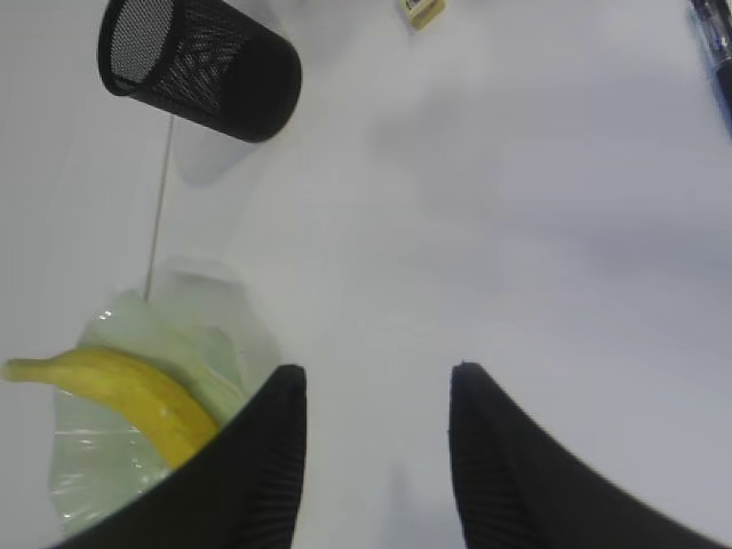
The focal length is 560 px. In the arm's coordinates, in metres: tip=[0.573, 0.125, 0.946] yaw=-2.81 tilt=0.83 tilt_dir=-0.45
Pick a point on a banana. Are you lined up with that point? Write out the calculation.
Banana: at (116, 395)
Where the gripper would land, going straight down: (609, 381)
Gap right in the picture ≈ -0.322 m
Gap up in the picture ≈ -0.018 m
Picture right, in the arm's axes = (cos(yaw), sin(yaw)) = (cos(-2.81), sin(-2.81)) = (-0.946, -0.326)
Picture up, in the arm's axes = (-sin(yaw), cos(yaw)) = (0.326, -0.946)
Move = gap right * picture right + gap up * picture up = -0.322 * (-0.946, -0.326) + (-0.018) * (0.326, -0.946) = (0.299, 0.122) m
Goal = tip + move = (0.573, 0.125) + (0.299, 0.122) = (0.872, 0.247) m
Length of the move = sqrt(0.299^2 + 0.122^2) = 0.323 m
Lined up (within 0.02 m)? 0.323 >= 0.02, so no
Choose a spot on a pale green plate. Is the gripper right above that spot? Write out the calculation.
Pale green plate: at (217, 333)
Where the gripper would land, going straight down: (609, 381)
Gap right in the picture ≈ -0.270 m
Gap up in the picture ≈ 0.026 m
Picture right, in the arm's axes = (cos(yaw), sin(yaw)) = (cos(-2.81), sin(-2.81)) = (-0.946, -0.326)
Picture up, in the arm's axes = (-sin(yaw), cos(yaw)) = (0.326, -0.946)
Move = gap right * picture right + gap up * picture up = -0.270 * (-0.946, -0.326) + 0.026 * (0.326, -0.946) = (0.264, 0.063) m
Goal = tip + move = (0.573, 0.125) + (0.264, 0.063) = (0.837, 0.188) m
Length of the move = sqrt(0.264^2 + 0.063^2) = 0.271 m
Lined up (within 0.02 m)? 0.271 >= 0.02, so no
